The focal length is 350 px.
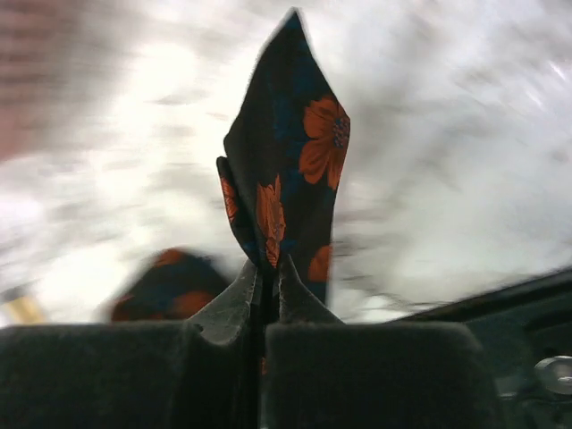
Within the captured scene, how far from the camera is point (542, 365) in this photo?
206 mm

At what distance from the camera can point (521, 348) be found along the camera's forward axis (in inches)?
8.20

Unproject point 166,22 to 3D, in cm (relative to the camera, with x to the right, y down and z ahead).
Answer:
(-6.7, -10.7, 19.1)

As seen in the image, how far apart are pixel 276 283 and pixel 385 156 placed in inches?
4.39

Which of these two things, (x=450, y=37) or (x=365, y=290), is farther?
(x=365, y=290)

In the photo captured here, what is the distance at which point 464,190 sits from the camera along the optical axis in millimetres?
184

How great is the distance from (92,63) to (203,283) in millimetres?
155

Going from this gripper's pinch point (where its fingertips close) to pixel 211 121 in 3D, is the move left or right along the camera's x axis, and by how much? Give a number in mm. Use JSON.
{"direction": "left", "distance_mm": 40}

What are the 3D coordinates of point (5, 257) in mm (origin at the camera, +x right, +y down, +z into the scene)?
(-268, 39, 327)

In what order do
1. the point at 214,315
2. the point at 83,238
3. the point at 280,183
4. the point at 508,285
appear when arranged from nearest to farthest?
the point at 214,315
the point at 280,183
the point at 508,285
the point at 83,238

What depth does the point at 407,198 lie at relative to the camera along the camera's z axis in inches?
7.67

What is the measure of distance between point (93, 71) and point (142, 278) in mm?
134

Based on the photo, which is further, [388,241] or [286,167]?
[388,241]

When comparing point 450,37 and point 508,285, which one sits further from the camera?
point 508,285

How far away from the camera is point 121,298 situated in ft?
0.705

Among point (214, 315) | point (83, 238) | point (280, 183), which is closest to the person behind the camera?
point (214, 315)

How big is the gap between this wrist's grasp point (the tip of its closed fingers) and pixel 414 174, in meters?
0.093

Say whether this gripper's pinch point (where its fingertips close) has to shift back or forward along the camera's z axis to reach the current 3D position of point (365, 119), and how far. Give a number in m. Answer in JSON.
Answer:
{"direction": "forward", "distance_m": 0.034}

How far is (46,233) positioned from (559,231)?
0.366 meters

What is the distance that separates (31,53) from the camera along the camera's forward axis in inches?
7.92

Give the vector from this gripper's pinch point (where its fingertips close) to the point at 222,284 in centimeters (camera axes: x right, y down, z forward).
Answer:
(-4.0, 2.7, 9.4)

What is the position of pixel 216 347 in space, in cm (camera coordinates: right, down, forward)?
(-0.9, 1.6, 4.2)

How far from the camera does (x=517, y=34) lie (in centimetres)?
15.0

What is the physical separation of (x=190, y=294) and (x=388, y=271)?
0.124m

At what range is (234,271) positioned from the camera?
0.253 metres

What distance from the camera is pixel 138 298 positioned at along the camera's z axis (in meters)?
0.210

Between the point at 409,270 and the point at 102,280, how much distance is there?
0.826 ft
